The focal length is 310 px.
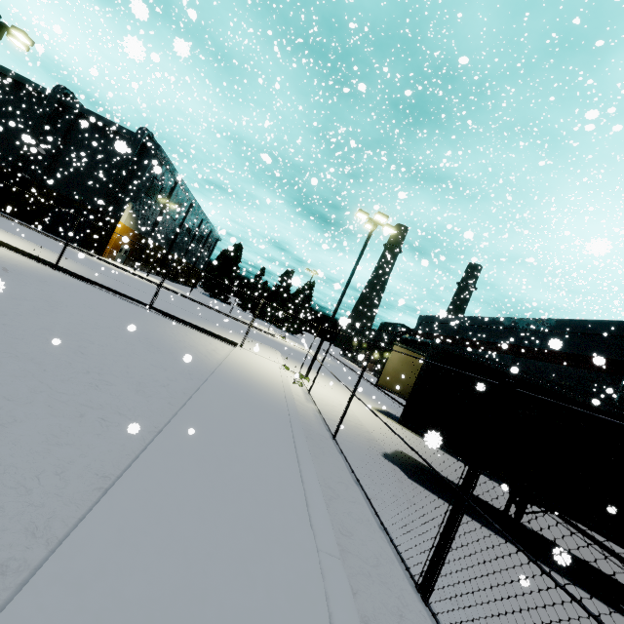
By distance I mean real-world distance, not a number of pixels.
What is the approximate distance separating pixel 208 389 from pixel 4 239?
18.5 metres

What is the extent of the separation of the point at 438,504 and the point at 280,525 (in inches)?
231

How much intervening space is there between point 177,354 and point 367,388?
68.8 ft

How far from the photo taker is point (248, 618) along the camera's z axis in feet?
8.71

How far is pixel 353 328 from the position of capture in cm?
7344

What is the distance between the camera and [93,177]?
3872 cm

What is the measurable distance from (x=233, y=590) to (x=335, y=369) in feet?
103

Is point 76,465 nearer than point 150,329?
Yes

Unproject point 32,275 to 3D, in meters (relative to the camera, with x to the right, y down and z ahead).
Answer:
(-11.25, -1.47, 12.57)

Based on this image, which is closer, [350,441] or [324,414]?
[350,441]

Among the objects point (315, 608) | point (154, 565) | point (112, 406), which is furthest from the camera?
point (112, 406)

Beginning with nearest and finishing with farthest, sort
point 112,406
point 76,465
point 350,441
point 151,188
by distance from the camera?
point 76,465 → point 112,406 → point 350,441 → point 151,188

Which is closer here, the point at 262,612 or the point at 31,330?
the point at 262,612

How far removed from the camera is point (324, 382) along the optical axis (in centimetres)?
2012

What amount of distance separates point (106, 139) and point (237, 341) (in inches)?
1468

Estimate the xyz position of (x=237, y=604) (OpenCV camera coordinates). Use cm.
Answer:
(-65, 255, 273)

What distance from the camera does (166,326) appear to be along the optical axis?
14578 mm

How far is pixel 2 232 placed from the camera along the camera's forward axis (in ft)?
65.7

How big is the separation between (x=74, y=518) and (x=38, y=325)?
6.49m

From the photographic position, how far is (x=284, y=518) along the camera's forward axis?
13.8ft

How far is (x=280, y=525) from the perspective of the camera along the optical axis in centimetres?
402

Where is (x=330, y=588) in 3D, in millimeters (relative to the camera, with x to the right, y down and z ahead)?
(193, 2952, 3332)

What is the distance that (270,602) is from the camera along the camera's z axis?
9.53 feet
